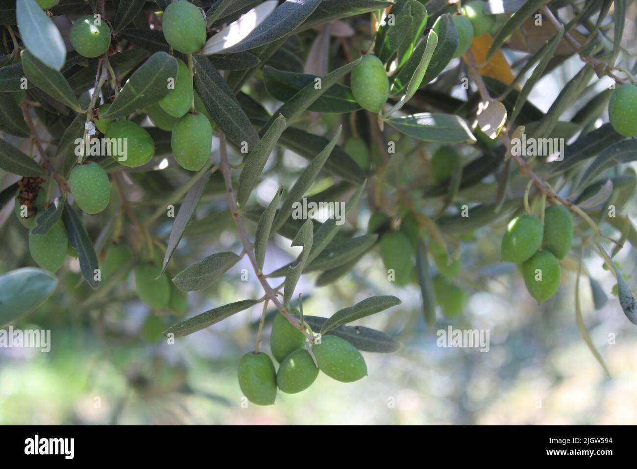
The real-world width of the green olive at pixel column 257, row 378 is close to 1.6 centimeters.
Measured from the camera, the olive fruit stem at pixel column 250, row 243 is 37.7 centimeters away.
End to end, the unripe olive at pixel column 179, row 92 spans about 2.0 centimeters.
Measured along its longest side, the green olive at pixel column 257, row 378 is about 2.2 centimeters.
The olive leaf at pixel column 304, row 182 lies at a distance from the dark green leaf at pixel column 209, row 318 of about 6.8 centimeters.
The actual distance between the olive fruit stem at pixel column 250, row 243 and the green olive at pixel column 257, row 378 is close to 5.9 centimeters.
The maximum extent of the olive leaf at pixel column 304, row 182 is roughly 5.2 centimeters.
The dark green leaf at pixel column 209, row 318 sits 34.8 centimeters from the camera.
